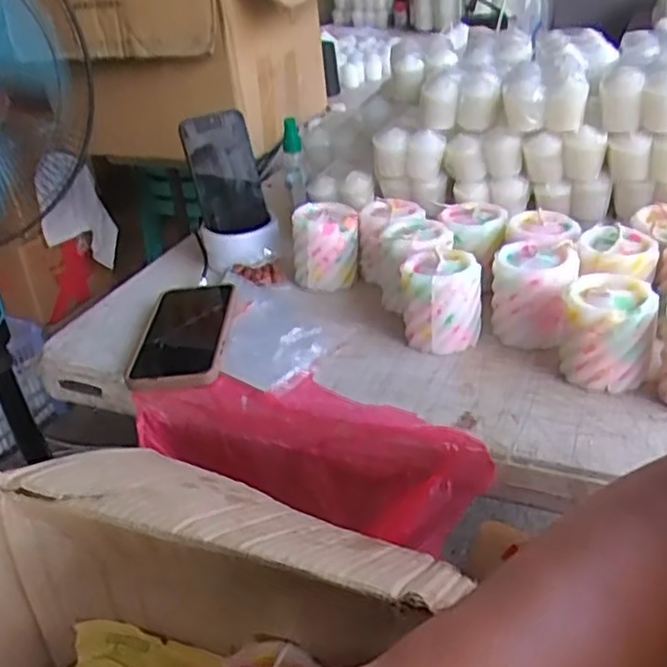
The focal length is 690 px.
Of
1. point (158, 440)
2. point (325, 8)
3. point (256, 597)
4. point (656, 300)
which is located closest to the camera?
point (256, 597)

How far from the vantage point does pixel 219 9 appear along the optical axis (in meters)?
1.006

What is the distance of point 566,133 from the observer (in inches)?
25.27

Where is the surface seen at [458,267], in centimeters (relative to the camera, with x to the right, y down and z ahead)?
(10.1, -5.3, 55.8)

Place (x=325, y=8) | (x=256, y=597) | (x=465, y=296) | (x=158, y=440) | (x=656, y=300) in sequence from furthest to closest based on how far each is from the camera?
1. (x=325, y=8)
2. (x=158, y=440)
3. (x=465, y=296)
4. (x=656, y=300)
5. (x=256, y=597)

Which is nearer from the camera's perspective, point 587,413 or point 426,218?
point 587,413

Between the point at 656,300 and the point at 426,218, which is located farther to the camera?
the point at 426,218

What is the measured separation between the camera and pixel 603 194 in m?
0.664

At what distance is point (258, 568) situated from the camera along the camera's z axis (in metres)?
0.388

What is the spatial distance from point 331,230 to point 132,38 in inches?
22.67

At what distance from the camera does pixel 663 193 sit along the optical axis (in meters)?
0.663

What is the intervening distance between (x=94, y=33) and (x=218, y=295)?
1.988ft

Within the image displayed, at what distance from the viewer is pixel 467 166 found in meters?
0.704

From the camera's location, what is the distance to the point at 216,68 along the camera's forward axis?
1018mm

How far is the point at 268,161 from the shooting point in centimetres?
117.9

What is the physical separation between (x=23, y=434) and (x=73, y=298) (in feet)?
2.174

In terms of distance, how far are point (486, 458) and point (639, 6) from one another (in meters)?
2.032

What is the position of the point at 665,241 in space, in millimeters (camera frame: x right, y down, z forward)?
(282, -78, 587)

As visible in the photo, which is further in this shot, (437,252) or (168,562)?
(437,252)

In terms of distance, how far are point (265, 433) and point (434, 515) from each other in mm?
155

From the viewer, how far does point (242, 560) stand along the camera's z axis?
15.29 inches

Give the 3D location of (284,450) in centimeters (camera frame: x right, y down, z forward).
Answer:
(-4.1, 9.8, 58.2)

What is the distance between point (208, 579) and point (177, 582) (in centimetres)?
3.6
